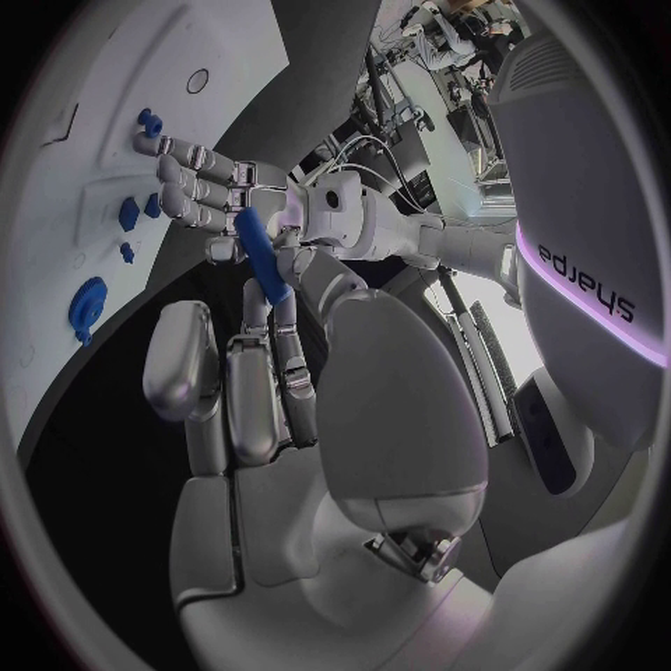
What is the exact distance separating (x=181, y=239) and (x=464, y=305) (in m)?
0.83

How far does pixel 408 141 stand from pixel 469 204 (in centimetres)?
235.0

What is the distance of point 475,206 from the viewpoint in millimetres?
2433

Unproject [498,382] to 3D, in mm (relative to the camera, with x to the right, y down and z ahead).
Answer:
(507, 116, 434)

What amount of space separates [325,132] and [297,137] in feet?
0.52

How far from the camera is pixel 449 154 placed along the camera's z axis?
2042 millimetres

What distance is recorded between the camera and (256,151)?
0.928 ft

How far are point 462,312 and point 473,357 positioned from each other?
0.432 ft

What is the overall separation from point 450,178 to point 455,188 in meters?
0.16

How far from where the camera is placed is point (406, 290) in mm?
2438

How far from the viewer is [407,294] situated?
2398 millimetres

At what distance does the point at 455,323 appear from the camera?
1.905ft

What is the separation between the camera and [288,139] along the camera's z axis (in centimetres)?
33.8

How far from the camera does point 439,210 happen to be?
2.62m

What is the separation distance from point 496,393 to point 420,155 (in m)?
1.45

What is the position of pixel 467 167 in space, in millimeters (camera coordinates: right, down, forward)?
(2150, -2137, 2060)

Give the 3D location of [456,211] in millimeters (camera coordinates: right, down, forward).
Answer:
(2188, -1739, 2610)

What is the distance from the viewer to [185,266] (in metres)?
0.41
